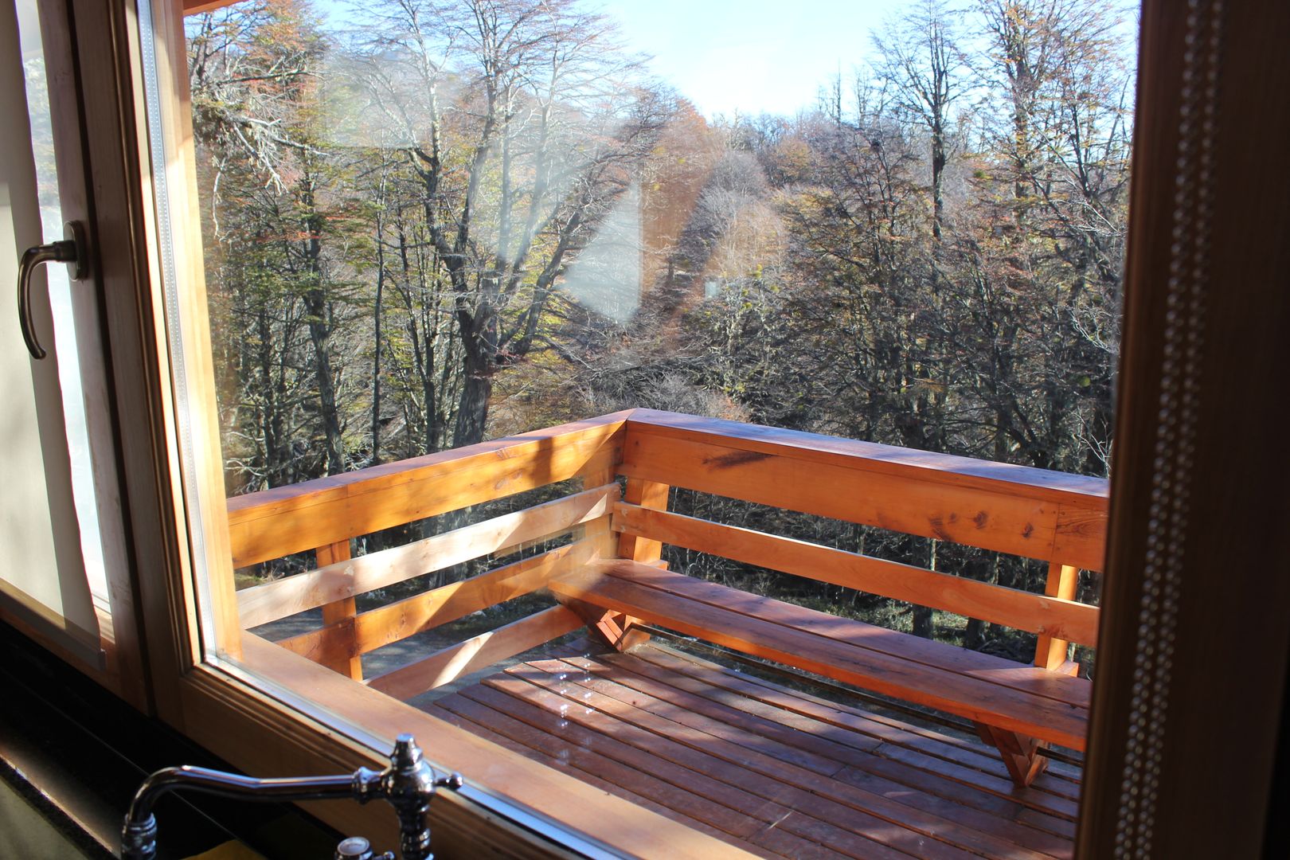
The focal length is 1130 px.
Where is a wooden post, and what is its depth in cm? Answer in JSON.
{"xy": [341, 609], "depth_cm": 405.2}
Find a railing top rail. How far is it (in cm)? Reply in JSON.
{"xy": [879, 455], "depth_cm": 385.6}
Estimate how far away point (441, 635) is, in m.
4.405
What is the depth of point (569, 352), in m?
5.049
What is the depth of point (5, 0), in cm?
232.0
